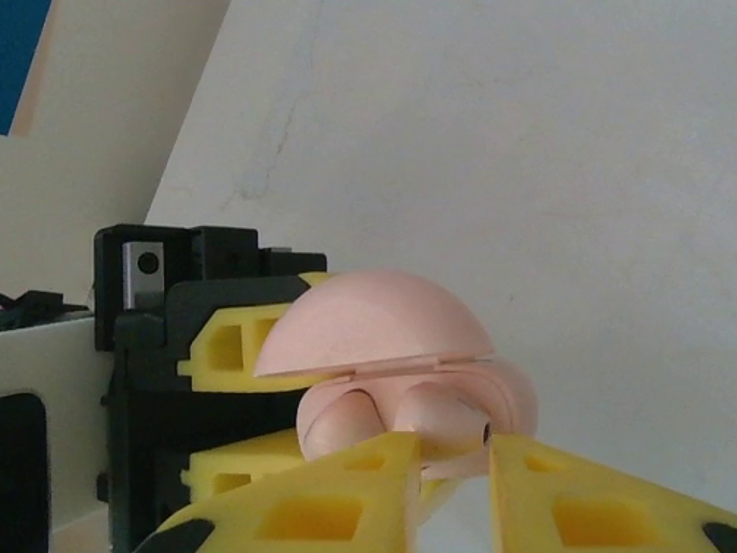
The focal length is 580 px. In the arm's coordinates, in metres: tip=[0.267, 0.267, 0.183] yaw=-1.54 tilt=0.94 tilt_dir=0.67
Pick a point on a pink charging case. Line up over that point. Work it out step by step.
Pink charging case: at (406, 355)
Going straight down, the gripper lands at: (455, 458)
Offset right in the image ≈ -0.004 m
Offset up in the image ≈ 0.016 m
Image right, in the arm's axes = (cos(yaw), sin(yaw)) = (cos(-1.54), sin(-1.54)) = (0.031, -1.000)
Image up, in the arm's axes = (-sin(yaw), cos(yaw)) = (1.000, 0.031)
Move = offset right × image right + offset up × image up = -0.004 × (0.031, -1.000) + 0.016 × (1.000, 0.031) = (0.016, 0.004) m
New position = tip + move = (0.267, 0.267) + (0.016, 0.004) = (0.283, 0.271) m
Distance to move = √(0.016² + 0.004²) = 0.016 m
Lined up before moving (within 0.02 m)? 0.016 < 0.02, so yes
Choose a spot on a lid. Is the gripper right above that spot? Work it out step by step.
Lid: at (380, 317)
Going straight down, the gripper lands at: (455, 458)
Offset right in the image ≈ -0.007 m
Offset up in the image ≈ 0.022 m
Image right, in the arm's axes = (cos(yaw), sin(yaw)) = (cos(-1.54), sin(-1.54)) = (0.031, -1.000)
Image up, in the arm's axes = (-sin(yaw), cos(yaw)) = (1.000, 0.031)
Move = offset right × image right + offset up × image up = -0.007 × (0.031, -1.000) + 0.022 × (1.000, 0.031) = (0.022, 0.008) m
New position = tip + move = (0.267, 0.267) + (0.022, 0.008) = (0.289, 0.275) m
Distance to move = √(0.022² + 0.008²) = 0.023 m
Lined up (within 0.02 m)? 0.023 ≥ 0.02, so no
